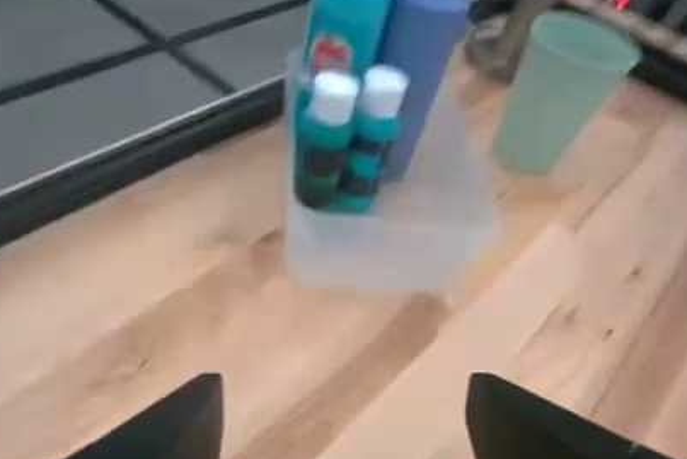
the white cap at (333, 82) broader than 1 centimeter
yes

